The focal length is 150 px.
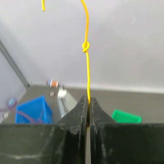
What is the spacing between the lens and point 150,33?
0.592 m

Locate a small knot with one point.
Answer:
(85,46)

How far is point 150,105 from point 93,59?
14.49 inches

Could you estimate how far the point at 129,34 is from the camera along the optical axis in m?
0.624

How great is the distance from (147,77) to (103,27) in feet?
1.112

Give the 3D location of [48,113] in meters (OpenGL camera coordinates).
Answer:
(-0.169, -0.163, -0.773)

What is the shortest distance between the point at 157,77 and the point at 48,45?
59.9 centimetres

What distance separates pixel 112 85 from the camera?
2.818ft

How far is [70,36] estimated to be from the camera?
2.408ft

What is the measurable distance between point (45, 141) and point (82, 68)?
0.819 m

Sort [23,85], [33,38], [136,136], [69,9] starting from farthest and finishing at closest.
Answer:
[23,85], [33,38], [69,9], [136,136]

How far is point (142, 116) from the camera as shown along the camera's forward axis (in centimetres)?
67.4

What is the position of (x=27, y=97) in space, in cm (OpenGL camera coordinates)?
(-35.8, -10.3, -99.7)

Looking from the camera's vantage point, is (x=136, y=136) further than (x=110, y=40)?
No

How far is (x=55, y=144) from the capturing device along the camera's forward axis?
0.108 feet

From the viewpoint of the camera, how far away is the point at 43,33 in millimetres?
775

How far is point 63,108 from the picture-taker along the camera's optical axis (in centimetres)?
66.7

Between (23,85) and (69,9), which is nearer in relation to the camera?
(69,9)
